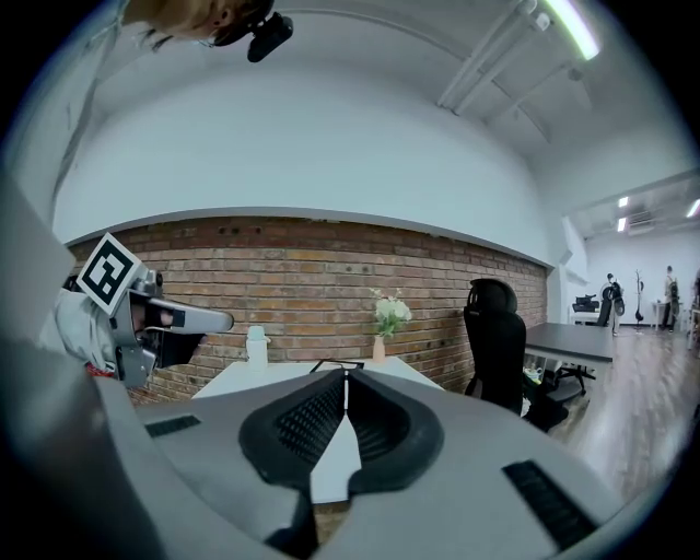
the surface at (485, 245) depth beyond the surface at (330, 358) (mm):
218
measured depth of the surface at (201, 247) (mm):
649
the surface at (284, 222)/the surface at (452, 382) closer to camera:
surface at (284, 222)
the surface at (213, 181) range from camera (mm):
547
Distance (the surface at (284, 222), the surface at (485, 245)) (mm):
1277
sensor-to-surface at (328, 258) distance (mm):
784
